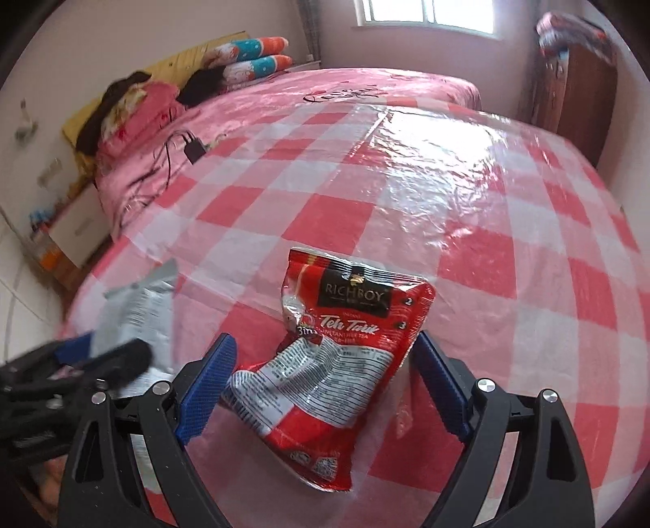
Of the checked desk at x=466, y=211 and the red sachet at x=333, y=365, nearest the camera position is the red sachet.
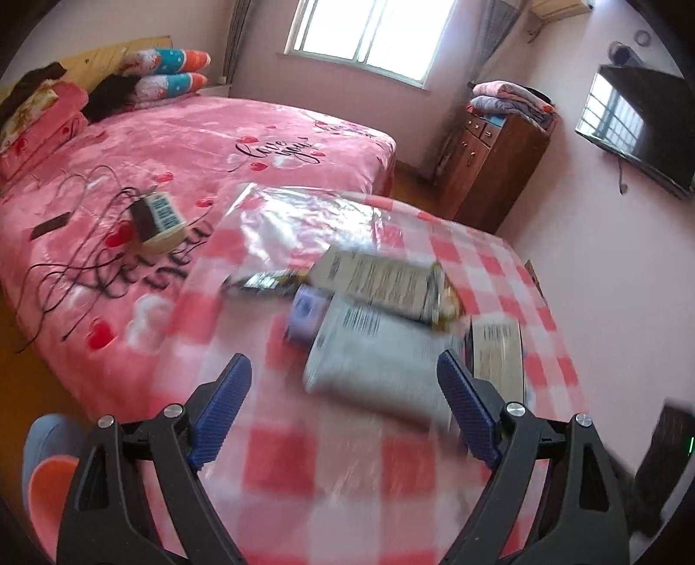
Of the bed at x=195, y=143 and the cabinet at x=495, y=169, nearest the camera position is the bed.
